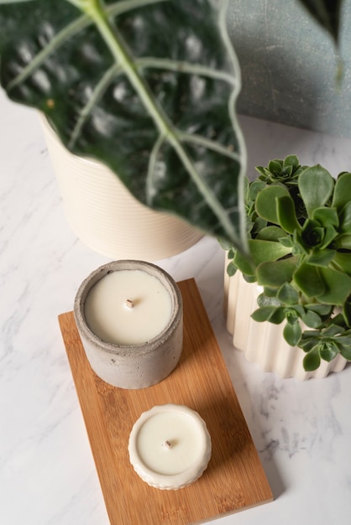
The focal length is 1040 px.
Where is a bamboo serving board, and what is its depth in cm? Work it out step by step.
Location: (180, 388)
Endpoints: (72, 313), (210, 517)
Apparent size = √((210 − 72)² + (517 − 313)²) = 246 px
Physical size ≈ 19.3 cm
Distance = focal length × physical size / apparent size = 1040 × 19.3 / 246 = 81.6 cm
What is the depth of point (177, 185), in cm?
55.0
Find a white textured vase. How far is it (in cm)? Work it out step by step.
Location: (112, 210)
Endpoints: (40, 120), (175, 254)
Apparent size = √((175 − 40)² + (254 − 120)²) = 190 px
Physical size ≈ 15.4 cm
Distance = focal length × physical size / apparent size = 1040 × 15.4 / 190 = 84.3 cm
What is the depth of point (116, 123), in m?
0.560
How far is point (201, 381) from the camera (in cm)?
84.2
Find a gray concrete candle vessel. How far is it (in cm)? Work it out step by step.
Location: (133, 320)
Endpoints: (121, 260), (141, 387)
Apparent size = √((141 − 121)² + (387 − 260)²) = 129 px
Physical size ≈ 10.1 cm
Distance = focal length × physical size / apparent size = 1040 × 10.1 / 129 = 81.4 cm
